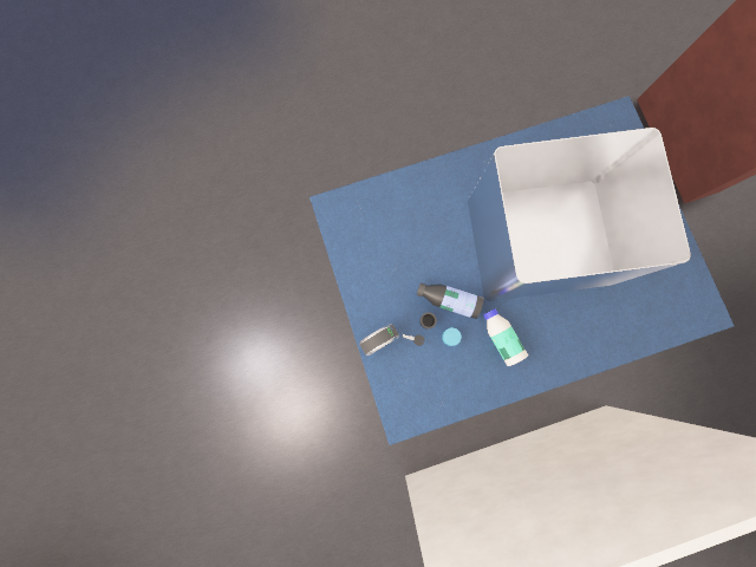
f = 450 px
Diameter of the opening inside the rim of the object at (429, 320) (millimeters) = 28
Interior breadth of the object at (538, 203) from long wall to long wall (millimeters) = 253
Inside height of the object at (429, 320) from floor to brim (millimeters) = 32
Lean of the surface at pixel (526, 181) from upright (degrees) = 0
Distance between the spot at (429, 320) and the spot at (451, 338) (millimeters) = 64
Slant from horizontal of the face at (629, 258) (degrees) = 90
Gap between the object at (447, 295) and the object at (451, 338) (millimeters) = 34
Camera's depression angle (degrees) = 81
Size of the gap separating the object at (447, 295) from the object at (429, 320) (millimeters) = 20
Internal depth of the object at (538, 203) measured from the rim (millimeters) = 255
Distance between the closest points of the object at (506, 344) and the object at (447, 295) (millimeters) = 12
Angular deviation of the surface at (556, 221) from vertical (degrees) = 90
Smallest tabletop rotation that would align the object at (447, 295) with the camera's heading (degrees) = 71
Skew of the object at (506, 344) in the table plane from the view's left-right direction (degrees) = 61
